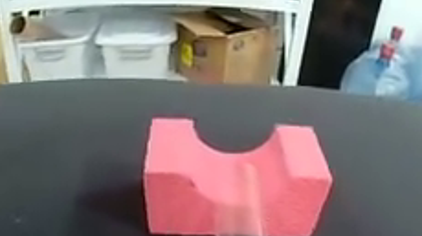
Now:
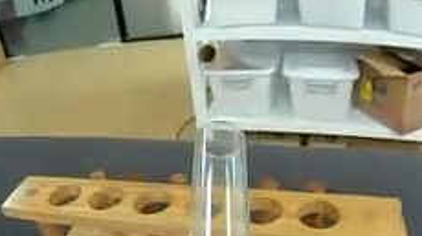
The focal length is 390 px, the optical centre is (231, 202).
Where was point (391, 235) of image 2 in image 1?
out of view
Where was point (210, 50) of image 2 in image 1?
[21, 21]
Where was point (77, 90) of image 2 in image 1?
out of view
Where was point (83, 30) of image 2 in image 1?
out of view
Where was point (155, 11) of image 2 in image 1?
out of view
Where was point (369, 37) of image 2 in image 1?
out of view
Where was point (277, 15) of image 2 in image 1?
out of view
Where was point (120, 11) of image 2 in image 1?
out of view
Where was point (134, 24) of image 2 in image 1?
out of view
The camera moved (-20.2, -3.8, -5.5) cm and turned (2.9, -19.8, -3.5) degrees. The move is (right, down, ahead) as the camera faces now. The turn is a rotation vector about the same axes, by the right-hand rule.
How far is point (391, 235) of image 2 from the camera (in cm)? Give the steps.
In image 1: out of view, so can't triangulate
Depth by eye: about 17.8 cm
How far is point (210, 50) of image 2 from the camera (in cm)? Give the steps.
In image 1: (21, 21)
Lens distortion: too large to triangulate
Depth by eye: about 143.8 cm
